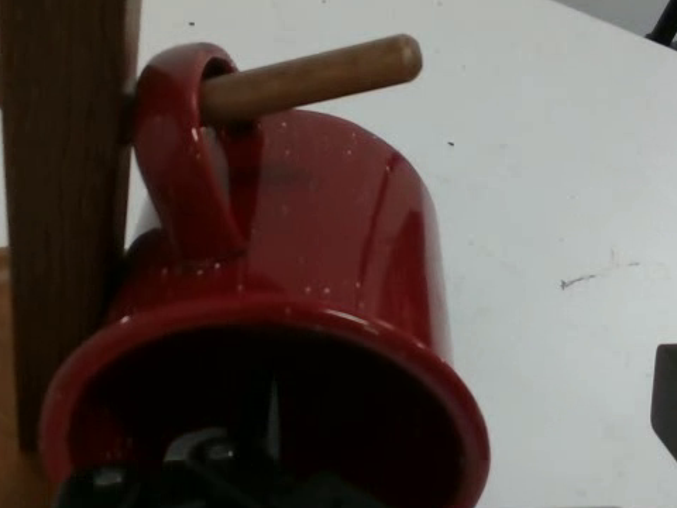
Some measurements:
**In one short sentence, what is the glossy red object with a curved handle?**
The glossy red object is a mug.

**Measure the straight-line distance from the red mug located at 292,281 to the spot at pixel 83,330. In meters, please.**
Roughly 0.068 metres.

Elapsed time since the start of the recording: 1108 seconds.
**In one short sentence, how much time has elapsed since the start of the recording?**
The elapsed time is 1108 seconds.

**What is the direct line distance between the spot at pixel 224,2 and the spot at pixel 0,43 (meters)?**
Roughly 0.341 metres.

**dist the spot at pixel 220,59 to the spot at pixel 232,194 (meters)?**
Roughly 0.030 metres.

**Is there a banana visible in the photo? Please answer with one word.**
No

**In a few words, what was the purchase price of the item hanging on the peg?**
Cannot be determined from the photo.

